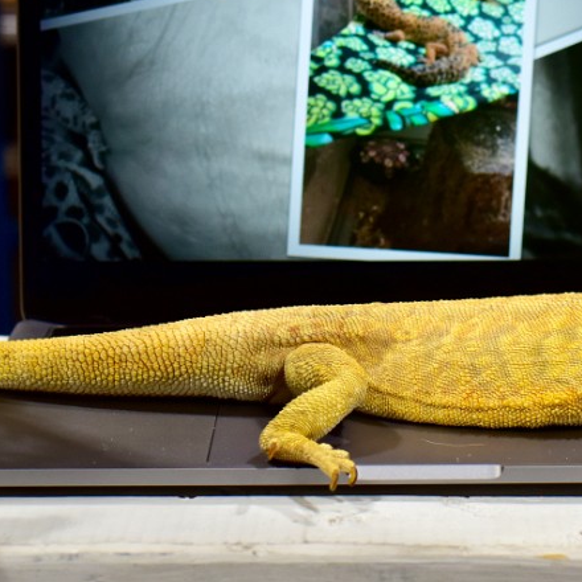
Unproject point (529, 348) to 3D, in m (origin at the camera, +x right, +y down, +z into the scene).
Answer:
(0.14, 0.03, 0.87)

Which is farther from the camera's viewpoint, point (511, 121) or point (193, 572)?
point (511, 121)

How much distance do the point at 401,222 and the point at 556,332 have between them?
200mm

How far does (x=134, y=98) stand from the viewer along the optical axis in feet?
3.39

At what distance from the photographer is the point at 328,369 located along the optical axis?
871mm

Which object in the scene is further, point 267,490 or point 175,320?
point 175,320

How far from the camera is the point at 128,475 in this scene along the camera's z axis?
0.82m

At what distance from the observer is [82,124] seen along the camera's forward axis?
1033 millimetres

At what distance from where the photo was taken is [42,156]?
1033 millimetres

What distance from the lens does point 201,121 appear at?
3.41ft

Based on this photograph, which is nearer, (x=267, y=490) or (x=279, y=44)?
(x=267, y=490)

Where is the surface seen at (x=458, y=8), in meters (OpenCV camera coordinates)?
(0.12, -0.20, 1.02)

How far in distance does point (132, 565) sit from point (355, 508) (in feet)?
0.42

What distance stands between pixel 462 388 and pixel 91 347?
226mm

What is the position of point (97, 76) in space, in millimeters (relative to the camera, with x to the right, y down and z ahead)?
(-136, -151, 1028)

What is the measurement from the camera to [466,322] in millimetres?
894

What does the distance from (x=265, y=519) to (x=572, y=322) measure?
0.75ft

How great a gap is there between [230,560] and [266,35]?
0.41m

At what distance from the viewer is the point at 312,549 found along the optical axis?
765mm

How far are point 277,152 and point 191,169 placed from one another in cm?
6

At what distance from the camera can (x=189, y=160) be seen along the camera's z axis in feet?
3.42
